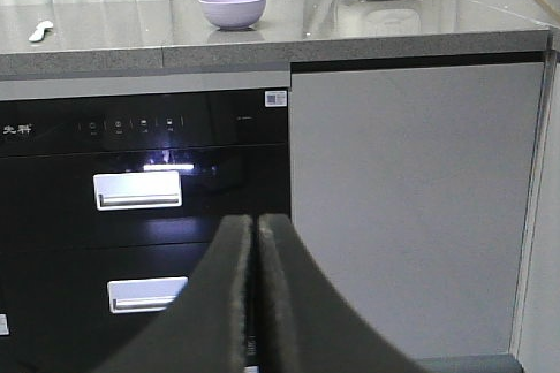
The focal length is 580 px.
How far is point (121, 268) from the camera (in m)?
1.168
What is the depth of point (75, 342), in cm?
124.9
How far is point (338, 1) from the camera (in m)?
1.451
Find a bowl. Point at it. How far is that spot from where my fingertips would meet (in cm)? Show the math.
Where the fingertips would meet: at (256, 257), depth ≈ 12.0 cm
Bowl: at (232, 12), depth ≈ 108.4 cm
Ahead = object depth − fingertip depth = 108.4 − 12.0 = 96.4 cm
Right of the fingertips ≈ -4.5 cm
Down from the fingertips ≈ -22.3 cm
Distance = √(ahead² + right² + down²) = √(96.4² + (-4.5)² + (-22.3)²) = 99.0 cm
